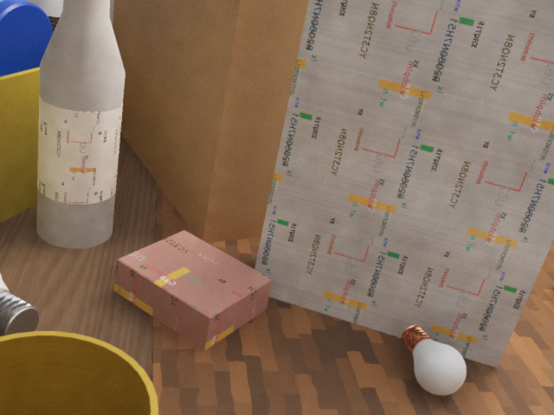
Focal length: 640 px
In the actual world, the spot at pixel <12, 254> is how far from the box at <192, 287>? I need it in centimeters. Leave out the unit. 15.2
Depth of the bulb at <434, 362> from the viewer? I need it in centimeters. Leave out the unit. 41.5
If I'm looking through this camera, how far away is the spot at pixel <322, 229>? I need it in centimeters. Leave out the unit. 46.0
For this image, determine the depth of the box at <192, 287>. I need it in centimeters. Leave out the unit. 43.9
The bulb at <434, 362> and the spot at pixel <323, 230>: distance? I need it in centimeters. Leave out the unit. 11.7
Is the spot at pixel <241, 301> at less than 90 centimetres from the camera? Reply YES or NO. YES
Give an estimate of the distance between the spot at pixel <241, 301> and the spot at pixel <389, 250>. I need it in centimeters. Leave out the unit. 10.9
How far back from the lens is the spot at pixel <389, 250>? I need it in centimeters. Leave out the unit. 45.3
